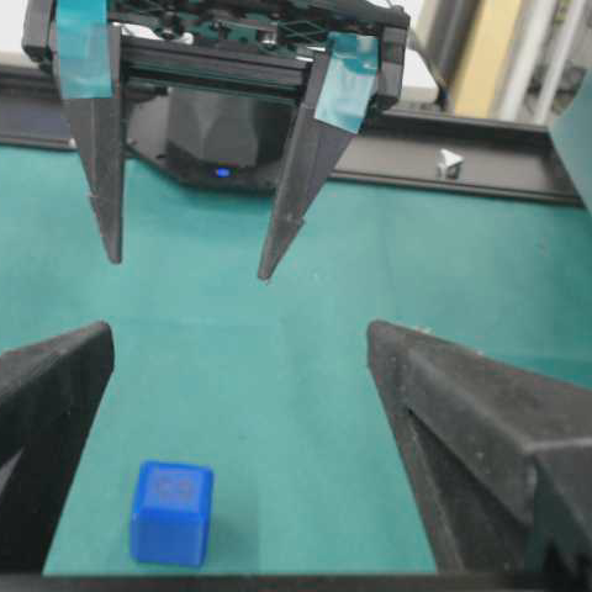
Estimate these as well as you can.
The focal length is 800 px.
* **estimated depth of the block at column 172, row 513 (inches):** 15
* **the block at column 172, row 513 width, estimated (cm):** 4
